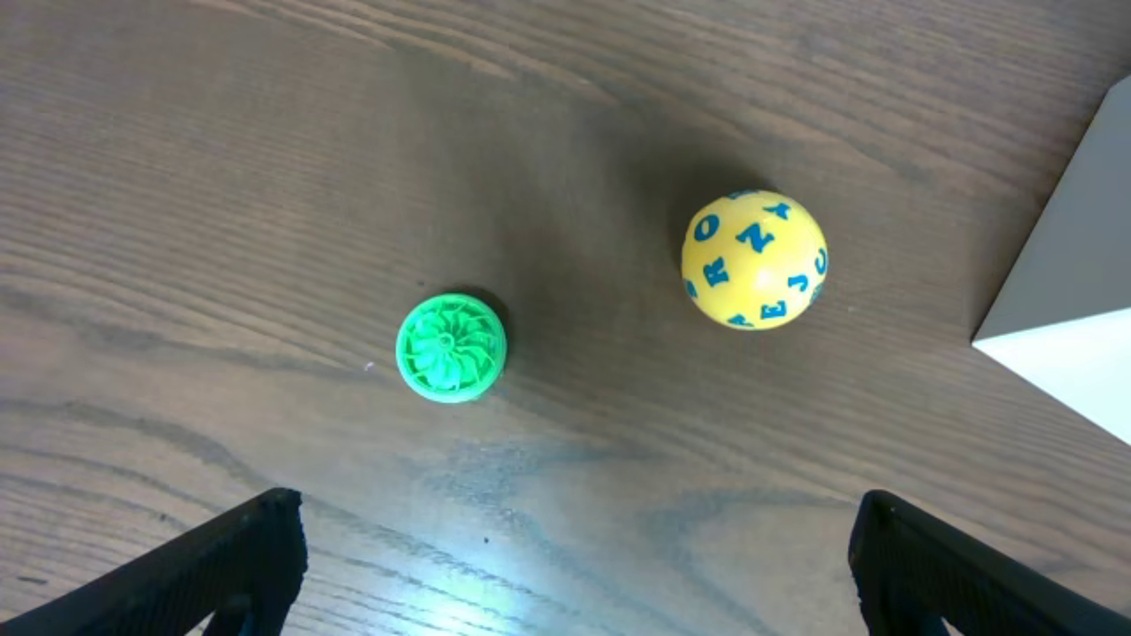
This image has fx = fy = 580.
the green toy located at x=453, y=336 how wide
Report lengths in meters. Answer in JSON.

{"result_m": 0.051}

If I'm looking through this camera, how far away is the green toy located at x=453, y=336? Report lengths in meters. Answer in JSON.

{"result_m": 0.268}

